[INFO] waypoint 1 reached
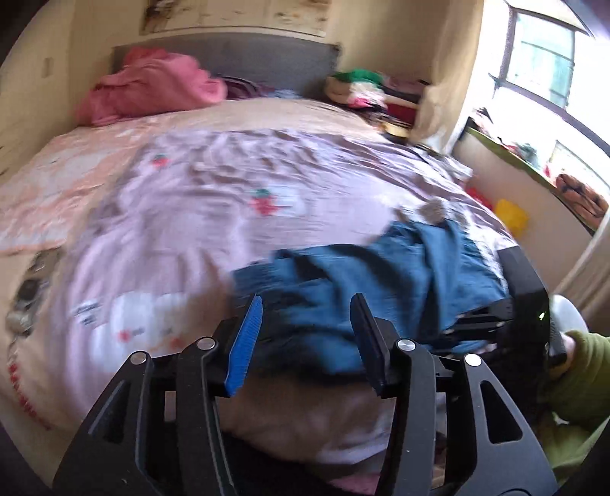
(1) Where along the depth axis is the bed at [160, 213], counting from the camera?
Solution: ~30.9 centimetres
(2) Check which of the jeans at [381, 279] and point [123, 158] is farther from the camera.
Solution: point [123, 158]
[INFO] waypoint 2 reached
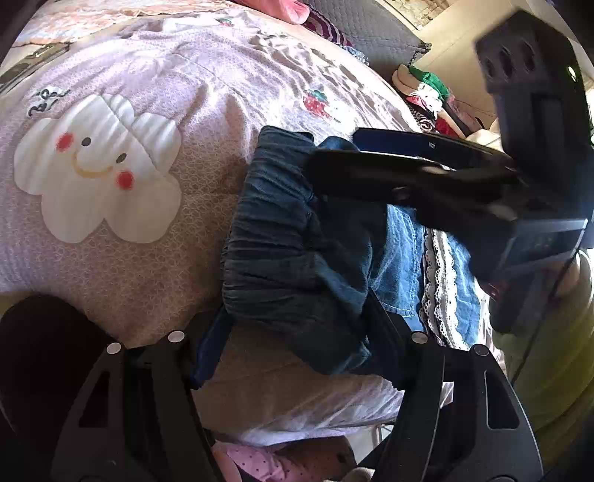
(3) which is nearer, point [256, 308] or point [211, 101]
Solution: point [256, 308]
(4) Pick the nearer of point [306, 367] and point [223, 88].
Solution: point [306, 367]
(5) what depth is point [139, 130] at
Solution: ~11.4 centimetres
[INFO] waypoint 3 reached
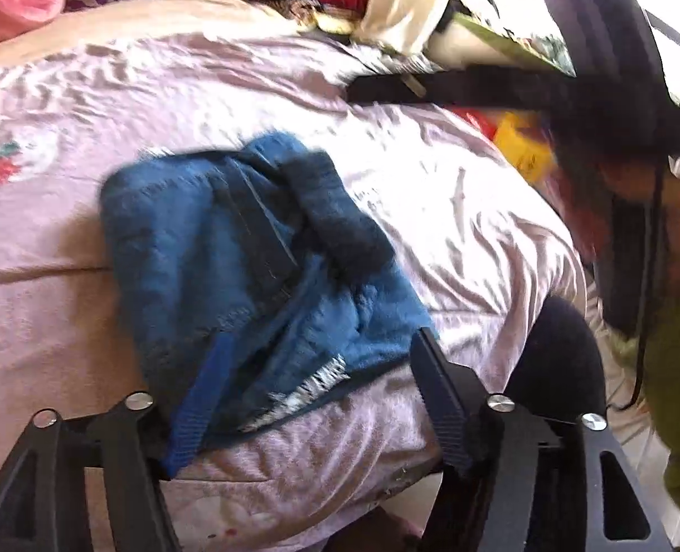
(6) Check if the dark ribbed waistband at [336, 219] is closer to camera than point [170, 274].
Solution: no
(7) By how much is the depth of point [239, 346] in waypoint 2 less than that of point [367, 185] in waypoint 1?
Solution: 38.6 centimetres
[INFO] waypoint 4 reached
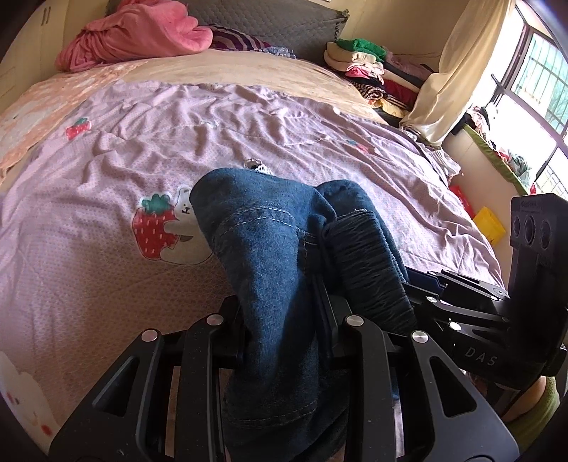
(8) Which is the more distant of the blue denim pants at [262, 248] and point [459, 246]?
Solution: point [459, 246]
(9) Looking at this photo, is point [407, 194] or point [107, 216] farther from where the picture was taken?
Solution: point [407, 194]
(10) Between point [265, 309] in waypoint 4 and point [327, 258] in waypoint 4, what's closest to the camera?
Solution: point [265, 309] in waypoint 4
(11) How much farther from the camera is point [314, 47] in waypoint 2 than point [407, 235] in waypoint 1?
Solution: 29.0 centimetres
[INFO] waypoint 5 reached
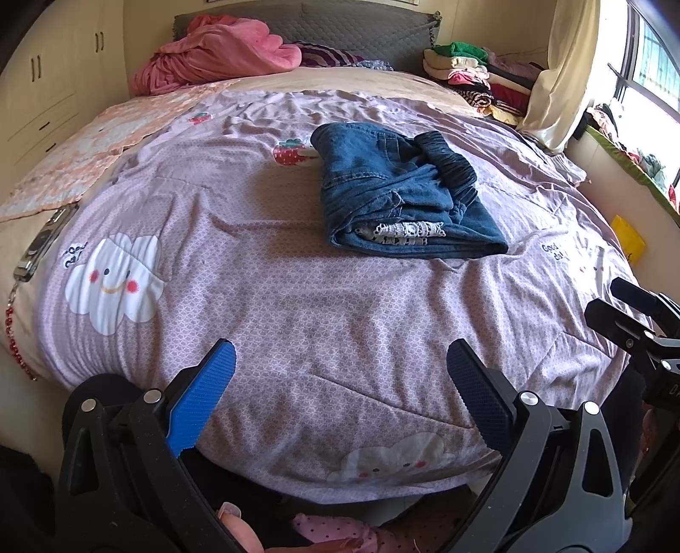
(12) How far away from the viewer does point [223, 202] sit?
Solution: ~24.7 centimetres
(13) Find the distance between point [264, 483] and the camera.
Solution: ~15.5 centimetres
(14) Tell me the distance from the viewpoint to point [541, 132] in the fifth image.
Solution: ~112.1 centimetres
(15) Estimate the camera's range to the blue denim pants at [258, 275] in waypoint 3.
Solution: ~17.2 centimetres
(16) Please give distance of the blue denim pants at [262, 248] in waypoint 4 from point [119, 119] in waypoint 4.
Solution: ~37.7 centimetres
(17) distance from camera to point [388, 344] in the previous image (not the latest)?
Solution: ~6.6 centimetres
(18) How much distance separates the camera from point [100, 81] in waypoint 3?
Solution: ~34.0 centimetres
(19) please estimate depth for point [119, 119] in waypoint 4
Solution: ~26.2 centimetres
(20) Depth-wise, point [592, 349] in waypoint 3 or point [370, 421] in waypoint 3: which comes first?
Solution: point [370, 421] in waypoint 3
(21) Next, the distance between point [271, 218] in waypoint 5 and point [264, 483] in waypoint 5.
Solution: ~23.8 centimetres
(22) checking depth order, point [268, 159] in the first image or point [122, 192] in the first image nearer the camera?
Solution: point [122, 192] in the first image
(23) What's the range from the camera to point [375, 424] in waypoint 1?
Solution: ~19.4 centimetres
